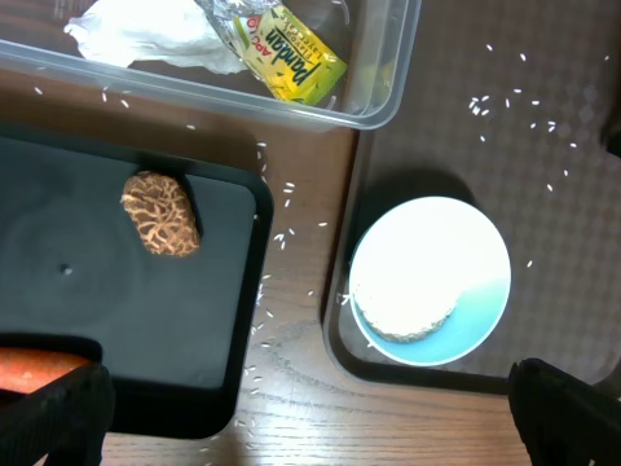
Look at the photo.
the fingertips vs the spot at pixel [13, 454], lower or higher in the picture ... higher
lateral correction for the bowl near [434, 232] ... 0.092 metres to the right
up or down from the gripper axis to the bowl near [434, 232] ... down
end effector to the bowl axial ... 0.214 metres
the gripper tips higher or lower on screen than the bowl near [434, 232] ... lower
